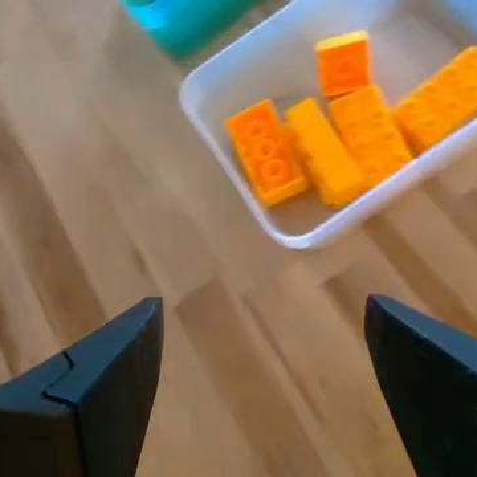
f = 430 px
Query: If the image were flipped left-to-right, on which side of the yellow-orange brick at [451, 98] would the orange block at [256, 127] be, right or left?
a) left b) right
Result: b)
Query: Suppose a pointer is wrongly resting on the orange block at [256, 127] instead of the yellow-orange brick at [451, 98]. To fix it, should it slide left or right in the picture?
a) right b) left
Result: a)
